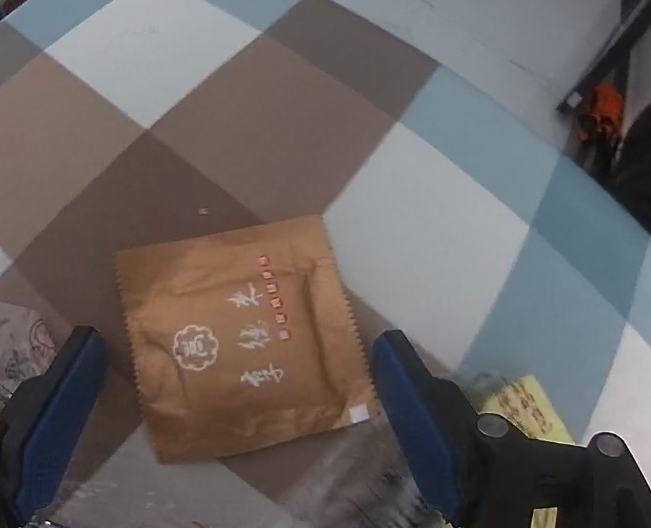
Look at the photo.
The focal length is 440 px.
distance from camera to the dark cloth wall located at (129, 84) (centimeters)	not visible
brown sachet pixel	(243, 340)
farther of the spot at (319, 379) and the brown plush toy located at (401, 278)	not visible
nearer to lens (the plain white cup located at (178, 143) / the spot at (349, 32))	plain white cup not found
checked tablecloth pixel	(160, 65)
